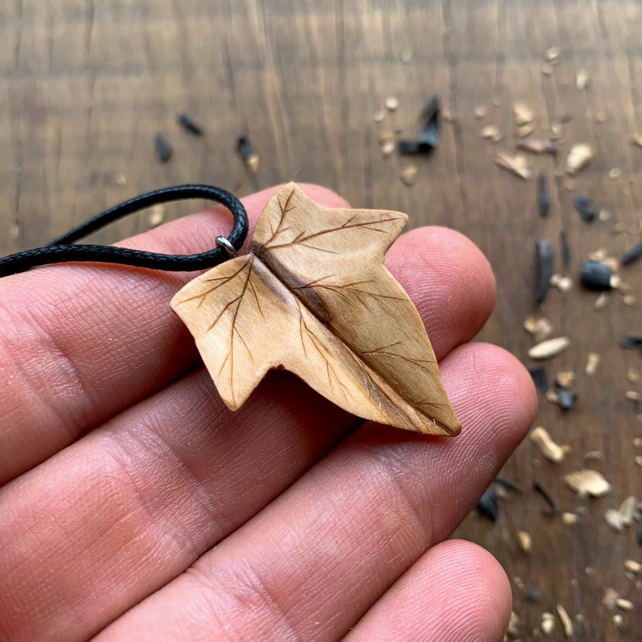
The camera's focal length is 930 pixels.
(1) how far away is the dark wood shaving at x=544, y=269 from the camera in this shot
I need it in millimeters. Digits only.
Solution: 163
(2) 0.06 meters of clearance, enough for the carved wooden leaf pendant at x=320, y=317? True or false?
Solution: true
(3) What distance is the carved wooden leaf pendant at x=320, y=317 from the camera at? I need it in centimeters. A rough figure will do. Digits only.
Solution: 14
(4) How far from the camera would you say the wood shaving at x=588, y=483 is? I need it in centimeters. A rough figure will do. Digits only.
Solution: 16
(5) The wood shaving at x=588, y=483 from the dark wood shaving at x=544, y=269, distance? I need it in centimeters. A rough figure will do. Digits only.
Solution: 4
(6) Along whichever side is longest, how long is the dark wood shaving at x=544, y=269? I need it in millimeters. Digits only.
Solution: 11
